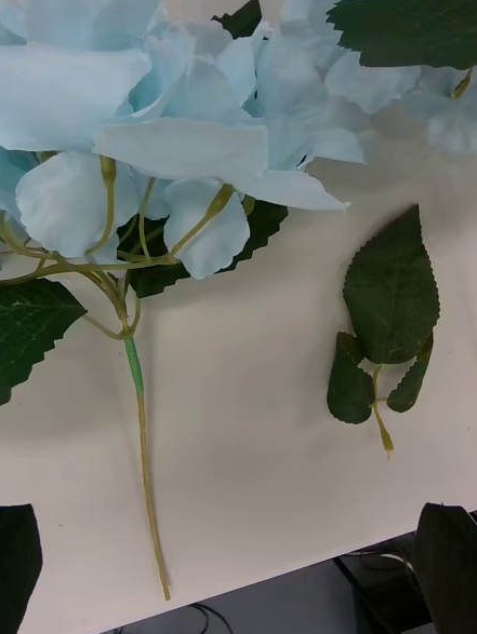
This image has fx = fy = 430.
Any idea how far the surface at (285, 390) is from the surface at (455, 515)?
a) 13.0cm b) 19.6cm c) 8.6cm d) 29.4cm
a)
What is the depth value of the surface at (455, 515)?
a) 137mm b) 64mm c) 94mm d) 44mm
c)
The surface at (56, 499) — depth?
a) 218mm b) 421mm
a)
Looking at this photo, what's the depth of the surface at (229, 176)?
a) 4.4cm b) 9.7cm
b)
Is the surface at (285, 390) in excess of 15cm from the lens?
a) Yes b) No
a)
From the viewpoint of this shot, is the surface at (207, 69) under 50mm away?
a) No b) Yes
a)
